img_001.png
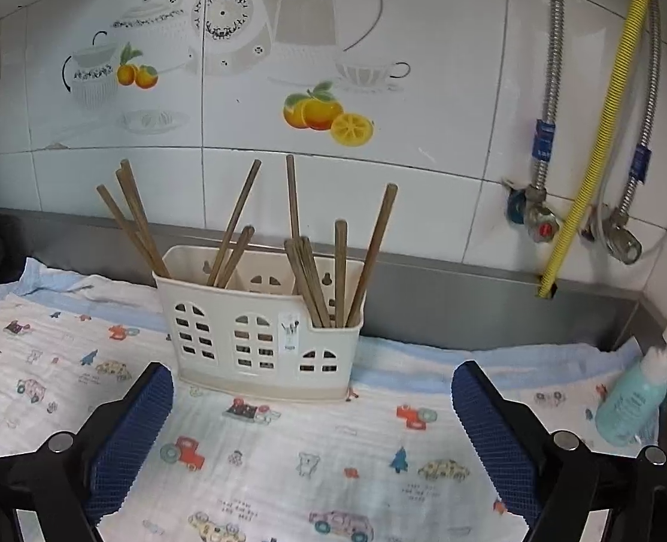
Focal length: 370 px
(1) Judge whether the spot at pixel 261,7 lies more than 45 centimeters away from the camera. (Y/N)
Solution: N
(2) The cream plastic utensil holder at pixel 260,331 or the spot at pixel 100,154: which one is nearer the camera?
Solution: the cream plastic utensil holder at pixel 260,331
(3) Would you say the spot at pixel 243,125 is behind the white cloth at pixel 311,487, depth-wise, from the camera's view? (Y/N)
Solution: Y
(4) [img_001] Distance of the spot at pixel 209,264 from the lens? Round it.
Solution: 36 centimeters
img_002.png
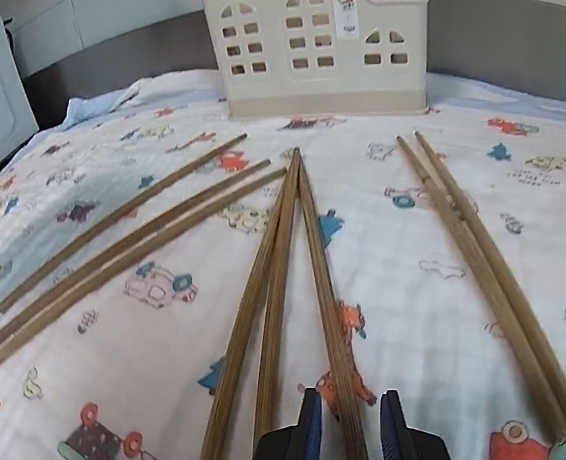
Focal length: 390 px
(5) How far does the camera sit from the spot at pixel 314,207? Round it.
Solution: 23 centimeters
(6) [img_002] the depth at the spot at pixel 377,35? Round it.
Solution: 29 centimeters
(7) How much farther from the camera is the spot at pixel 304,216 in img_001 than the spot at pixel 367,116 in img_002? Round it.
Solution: 11 centimeters
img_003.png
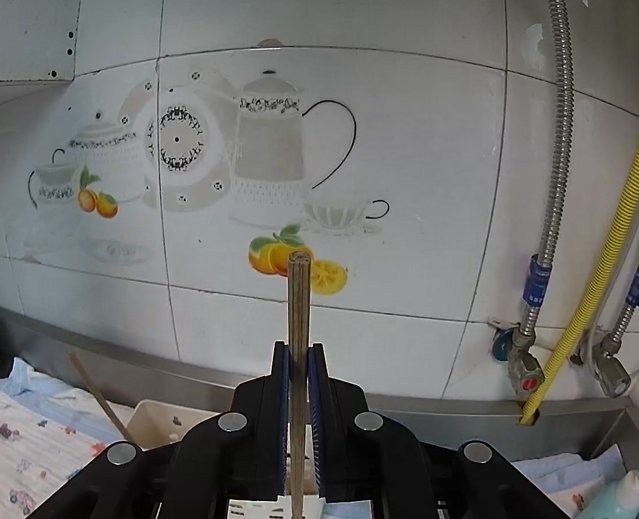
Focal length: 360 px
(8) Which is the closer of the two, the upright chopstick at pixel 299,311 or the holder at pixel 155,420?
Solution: the upright chopstick
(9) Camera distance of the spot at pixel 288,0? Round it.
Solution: 26 centimeters
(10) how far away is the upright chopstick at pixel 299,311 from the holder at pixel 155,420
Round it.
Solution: 30 centimeters
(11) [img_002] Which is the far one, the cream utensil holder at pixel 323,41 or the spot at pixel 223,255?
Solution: the cream utensil holder at pixel 323,41
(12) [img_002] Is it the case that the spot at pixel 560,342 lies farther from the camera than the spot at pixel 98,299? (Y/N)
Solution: N
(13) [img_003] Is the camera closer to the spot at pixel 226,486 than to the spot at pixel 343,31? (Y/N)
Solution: Y
